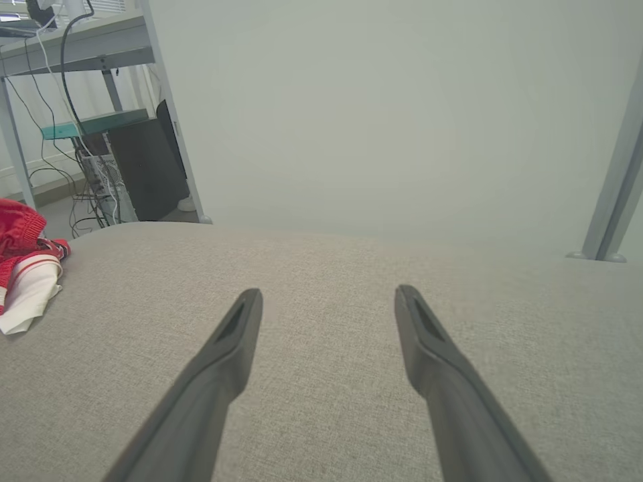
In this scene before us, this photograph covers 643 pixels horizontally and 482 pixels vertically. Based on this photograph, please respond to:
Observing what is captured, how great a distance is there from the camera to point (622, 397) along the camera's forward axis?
214mm

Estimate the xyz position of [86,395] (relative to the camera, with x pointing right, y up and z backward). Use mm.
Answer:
(-191, -125, -255)

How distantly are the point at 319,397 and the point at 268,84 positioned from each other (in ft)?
2.337

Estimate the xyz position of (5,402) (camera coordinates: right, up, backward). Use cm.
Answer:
(-26.6, -13.5, -25.9)

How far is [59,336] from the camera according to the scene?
322 millimetres

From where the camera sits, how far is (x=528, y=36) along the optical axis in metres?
0.562

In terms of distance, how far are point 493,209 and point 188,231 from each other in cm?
60.2

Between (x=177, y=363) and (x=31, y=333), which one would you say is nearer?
(x=177, y=363)

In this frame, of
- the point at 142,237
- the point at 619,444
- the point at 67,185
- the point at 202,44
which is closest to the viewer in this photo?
the point at 619,444

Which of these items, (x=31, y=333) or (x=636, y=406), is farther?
(x=31, y=333)

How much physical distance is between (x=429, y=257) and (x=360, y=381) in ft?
0.727

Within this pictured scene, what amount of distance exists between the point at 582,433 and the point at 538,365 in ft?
0.183

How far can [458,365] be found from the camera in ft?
0.244

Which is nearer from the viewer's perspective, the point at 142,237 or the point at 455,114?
the point at 142,237

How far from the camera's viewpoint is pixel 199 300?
0.355 meters

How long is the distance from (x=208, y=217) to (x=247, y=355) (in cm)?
98.8

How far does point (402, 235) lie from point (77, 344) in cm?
65.1

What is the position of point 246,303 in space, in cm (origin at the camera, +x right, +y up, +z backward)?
(-2.2, -1.8, -9.5)

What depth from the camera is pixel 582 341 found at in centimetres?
26.3

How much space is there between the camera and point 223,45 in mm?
764

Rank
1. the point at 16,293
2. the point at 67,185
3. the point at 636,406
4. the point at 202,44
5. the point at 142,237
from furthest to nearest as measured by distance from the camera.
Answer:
the point at 67,185 > the point at 202,44 > the point at 142,237 > the point at 16,293 > the point at 636,406

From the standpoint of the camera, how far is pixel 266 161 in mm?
847

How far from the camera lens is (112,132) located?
1374mm
